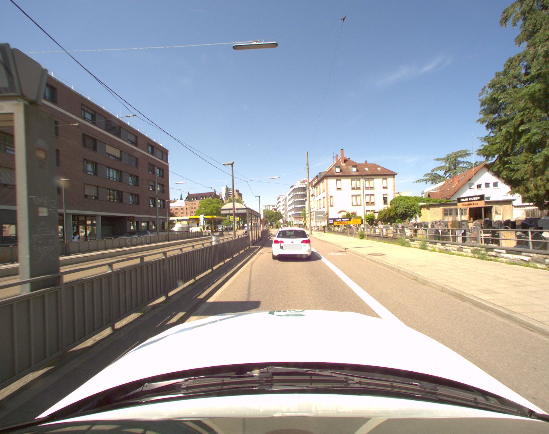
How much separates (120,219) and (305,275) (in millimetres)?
35964

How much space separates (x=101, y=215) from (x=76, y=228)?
3348 mm

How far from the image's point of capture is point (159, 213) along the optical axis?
4289 cm

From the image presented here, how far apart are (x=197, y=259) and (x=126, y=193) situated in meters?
34.6

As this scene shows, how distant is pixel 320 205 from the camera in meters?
52.3

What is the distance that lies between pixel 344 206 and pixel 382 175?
34.9 feet

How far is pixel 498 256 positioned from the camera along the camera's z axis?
678 centimetres

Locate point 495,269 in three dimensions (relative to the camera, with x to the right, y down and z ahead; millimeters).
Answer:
(5986, 1404, 5858)

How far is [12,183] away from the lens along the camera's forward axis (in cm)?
2071

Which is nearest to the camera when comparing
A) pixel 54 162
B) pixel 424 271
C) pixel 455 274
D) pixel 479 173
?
pixel 54 162

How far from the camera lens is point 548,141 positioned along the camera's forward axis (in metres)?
7.33

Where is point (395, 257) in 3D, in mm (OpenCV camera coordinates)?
(5009, 1644, 9115)

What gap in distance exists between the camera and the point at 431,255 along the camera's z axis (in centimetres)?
861

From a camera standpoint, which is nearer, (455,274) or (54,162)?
(54,162)

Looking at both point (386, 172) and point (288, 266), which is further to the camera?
point (386, 172)

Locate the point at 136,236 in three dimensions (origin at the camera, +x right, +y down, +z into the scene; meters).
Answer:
(-13.85, 1.99, 23.46)

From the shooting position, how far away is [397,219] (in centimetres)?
3293

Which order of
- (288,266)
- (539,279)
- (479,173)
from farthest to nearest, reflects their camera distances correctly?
(479,173) → (288,266) → (539,279)

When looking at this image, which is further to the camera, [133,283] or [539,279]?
[539,279]

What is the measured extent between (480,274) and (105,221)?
1623 inches

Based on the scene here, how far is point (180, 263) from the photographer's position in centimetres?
535

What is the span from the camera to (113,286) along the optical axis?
3.30 meters

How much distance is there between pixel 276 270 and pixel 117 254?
12.9 metres
